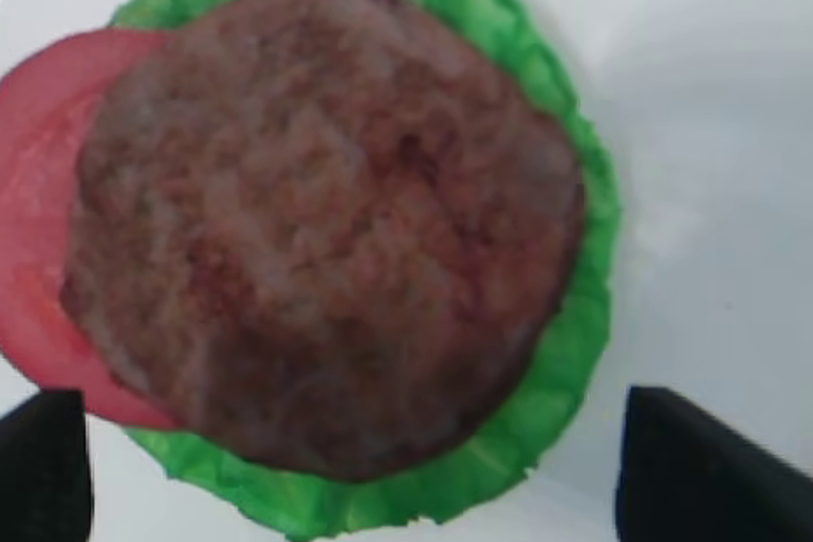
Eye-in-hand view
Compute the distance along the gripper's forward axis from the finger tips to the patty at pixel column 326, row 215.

2.8cm

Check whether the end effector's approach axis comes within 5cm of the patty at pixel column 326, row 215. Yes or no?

yes

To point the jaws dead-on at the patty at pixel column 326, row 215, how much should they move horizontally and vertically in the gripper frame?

0.4cm left; 2.5cm up

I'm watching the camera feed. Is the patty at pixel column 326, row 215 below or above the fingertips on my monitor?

above

